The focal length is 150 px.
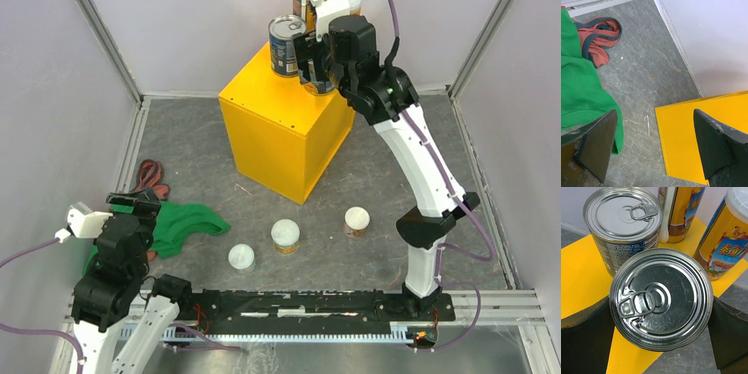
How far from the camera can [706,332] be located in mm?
566

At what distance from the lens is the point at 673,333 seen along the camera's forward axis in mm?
117

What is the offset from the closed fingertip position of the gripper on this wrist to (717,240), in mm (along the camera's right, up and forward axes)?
(71, 66, 33)

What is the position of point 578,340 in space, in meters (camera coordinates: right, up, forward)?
(-0.038, -0.030, 0.078)

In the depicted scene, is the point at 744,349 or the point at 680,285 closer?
the point at 744,349

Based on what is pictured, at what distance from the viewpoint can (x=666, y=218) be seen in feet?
0.76

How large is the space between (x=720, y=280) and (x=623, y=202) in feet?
0.65

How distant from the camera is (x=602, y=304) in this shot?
0.12m

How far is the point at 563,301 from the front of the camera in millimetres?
233

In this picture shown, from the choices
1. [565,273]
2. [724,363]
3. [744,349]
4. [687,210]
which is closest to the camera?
[744,349]

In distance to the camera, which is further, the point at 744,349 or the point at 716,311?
the point at 716,311

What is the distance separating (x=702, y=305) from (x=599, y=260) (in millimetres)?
204

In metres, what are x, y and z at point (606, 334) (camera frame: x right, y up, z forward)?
(-0.036, -0.041, 0.116)

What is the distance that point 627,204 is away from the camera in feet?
0.57

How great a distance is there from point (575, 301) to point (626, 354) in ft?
0.36

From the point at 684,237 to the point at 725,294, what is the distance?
0.45m

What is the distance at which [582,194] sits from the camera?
520 millimetres

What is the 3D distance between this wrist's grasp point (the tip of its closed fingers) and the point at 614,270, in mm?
95

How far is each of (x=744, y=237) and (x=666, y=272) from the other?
10.3 centimetres

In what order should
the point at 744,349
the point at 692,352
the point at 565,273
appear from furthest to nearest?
the point at 692,352 > the point at 565,273 > the point at 744,349

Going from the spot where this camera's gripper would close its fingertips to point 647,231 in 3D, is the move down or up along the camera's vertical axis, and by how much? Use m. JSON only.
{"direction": "up", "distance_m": 0.069}

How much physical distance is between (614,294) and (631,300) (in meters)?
0.02

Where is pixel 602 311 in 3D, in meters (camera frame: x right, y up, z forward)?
(-0.036, -0.022, 0.108)

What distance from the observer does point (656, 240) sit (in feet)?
0.60

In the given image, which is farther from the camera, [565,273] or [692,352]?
[692,352]

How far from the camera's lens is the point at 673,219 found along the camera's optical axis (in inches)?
9.25

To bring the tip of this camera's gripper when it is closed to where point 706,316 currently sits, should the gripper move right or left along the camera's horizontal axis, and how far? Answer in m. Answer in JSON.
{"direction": "right", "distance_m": 0.034}
